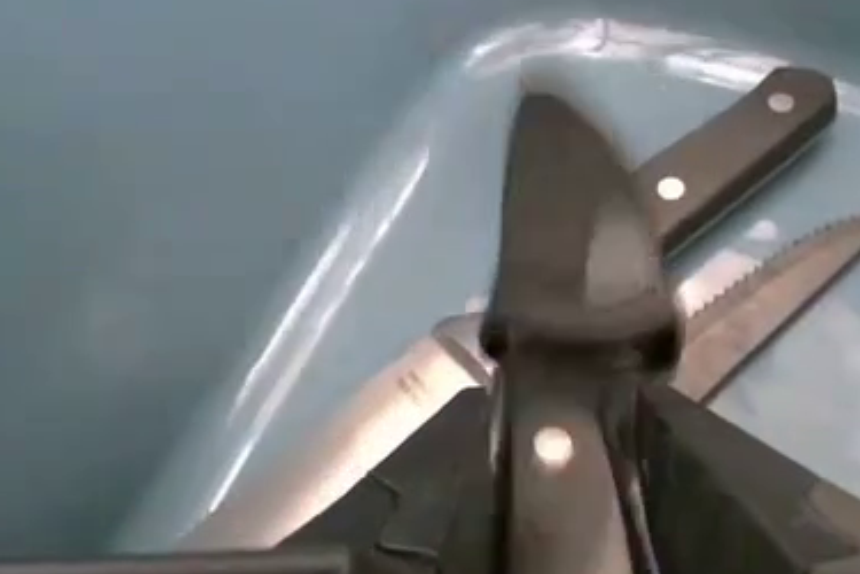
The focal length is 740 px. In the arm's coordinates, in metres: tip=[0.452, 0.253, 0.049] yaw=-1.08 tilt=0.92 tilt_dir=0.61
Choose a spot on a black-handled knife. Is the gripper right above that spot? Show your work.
Black-handled knife: at (560, 242)
Where the gripper would land: (575, 421)
Error right in the image ≈ 0.000 m
Error up in the image ≈ 0.027 m
Image right, in the arm's axes = (cos(yaw), sin(yaw)) = (cos(-1.08), sin(-1.08)) = (0.471, -0.882)
Image up, in the arm's axes = (-sin(yaw), cos(yaw)) = (0.882, 0.471)
Move = error right × image right + error up × image up = 0.000 × (0.471, -0.882) + 0.027 × (0.882, 0.471) = (0.024, 0.013) m
Goal = tip + move = (0.452, 0.253) + (0.024, 0.013) = (0.476, 0.266) m
Length of the move = √(0.024² + 0.013²) = 0.027 m
Lined up (within 0.02 m)? 0.027 ≥ 0.02, so no
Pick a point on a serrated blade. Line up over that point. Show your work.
Serrated blade: at (801, 262)
Where the gripper would land: (575, 421)
Error right in the image ≈ 0.051 m
Error up in the image ≈ 0.052 m
Image right, in the arm's axes = (cos(yaw), sin(yaw)) = (cos(-1.08), sin(-1.08)) = (0.471, -0.882)
Image up, in the arm's axes = (-sin(yaw), cos(yaw)) = (0.882, 0.471)
Move = error right × image right + error up × image up = 0.051 × (0.471, -0.882) + 0.052 × (0.882, 0.471) = (0.070, -0.020) m
Goal = tip + move = (0.452, 0.253) + (0.070, -0.020) = (0.522, 0.233) m
Length of the move = √(0.070² + (-0.020)²) = 0.073 m
Lined up to begin with (within 0.02 m)? 0.073 ≥ 0.02, so no
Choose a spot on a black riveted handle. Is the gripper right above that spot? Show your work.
Black riveted handle: at (753, 127)
Where the gripper would land: (575, 421)
Error right in the image ≈ 0.043 m
Error up in the image ≈ 0.083 m
Image right, in the arm's axes = (cos(yaw), sin(yaw)) = (cos(-1.08), sin(-1.08)) = (0.471, -0.882)
Image up, in the arm's axes = (-sin(yaw), cos(yaw)) = (0.882, 0.471)
Move = error right × image right + error up × image up = 0.043 × (0.471, -0.882) + 0.083 × (0.882, 0.471) = (0.093, 0.001) m
Goal = tip + move = (0.452, 0.253) + (0.093, 0.001) = (0.545, 0.254) m
Length of the move = √(0.093² + 0.001²) = 0.093 m
Lined up (within 0.02 m)? 0.093 ≥ 0.02, so no
